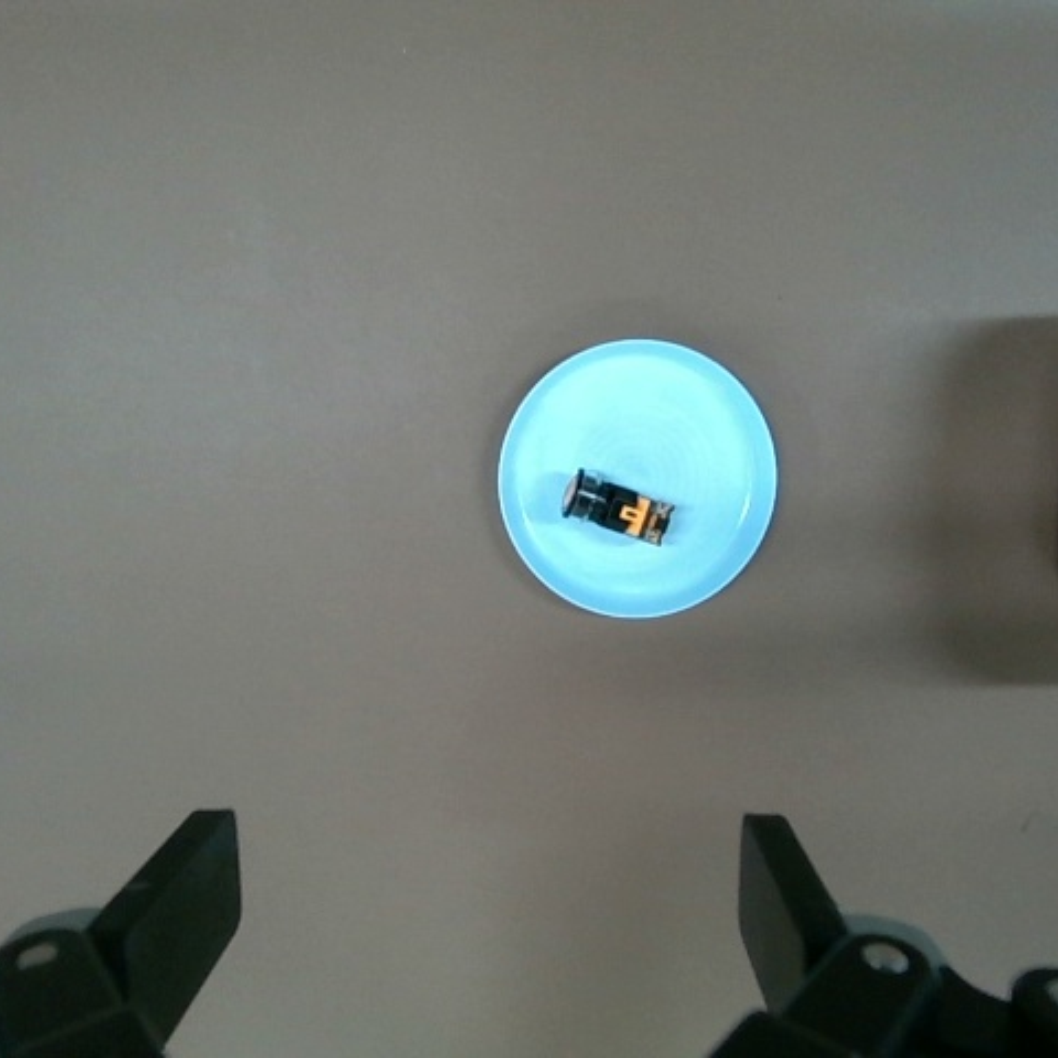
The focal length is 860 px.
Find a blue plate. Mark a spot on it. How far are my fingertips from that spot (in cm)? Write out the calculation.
Where the fingertips would meet: pixel (489, 861), depth ≈ 16.4 cm
Blue plate: pixel (646, 413), depth ≈ 58.1 cm
Ahead = object depth − fingertip depth = 58.1 − 16.4 = 41.7 cm
Right of the fingertips ≈ 8.1 cm
Down from the fingertips ≈ -14.7 cm
Distance = √(ahead² + right² + down²) = √(41.7² + 8.1² + (-14.7)²) = 45.0 cm
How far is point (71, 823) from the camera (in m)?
0.615
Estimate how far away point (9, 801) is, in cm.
61.2
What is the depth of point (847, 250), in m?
0.573
